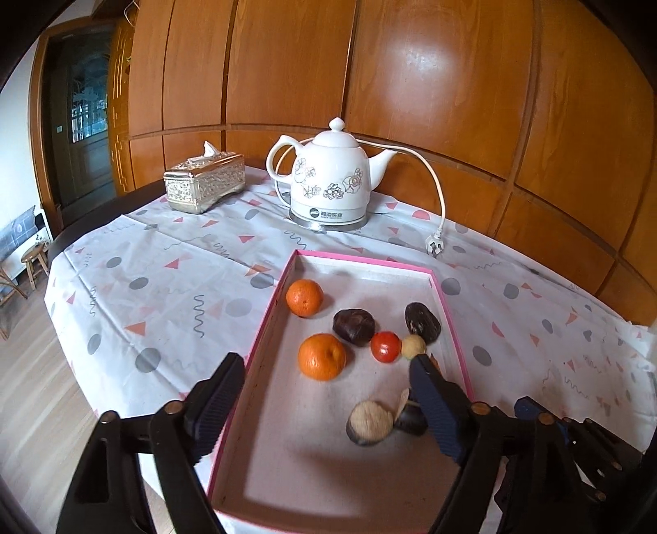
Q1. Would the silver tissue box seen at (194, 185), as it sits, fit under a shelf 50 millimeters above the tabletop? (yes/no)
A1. no

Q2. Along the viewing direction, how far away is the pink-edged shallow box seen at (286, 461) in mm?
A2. 151 millimeters

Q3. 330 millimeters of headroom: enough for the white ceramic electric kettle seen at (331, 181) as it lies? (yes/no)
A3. yes

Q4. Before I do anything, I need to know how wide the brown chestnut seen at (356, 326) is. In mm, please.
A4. 43 millimeters

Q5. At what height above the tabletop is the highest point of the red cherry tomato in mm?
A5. 27 millimeters

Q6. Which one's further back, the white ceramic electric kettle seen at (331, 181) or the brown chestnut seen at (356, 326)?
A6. the white ceramic electric kettle

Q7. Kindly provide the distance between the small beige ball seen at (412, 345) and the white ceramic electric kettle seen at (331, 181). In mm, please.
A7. 285 millimeters

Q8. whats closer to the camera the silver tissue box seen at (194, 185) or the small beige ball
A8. the small beige ball

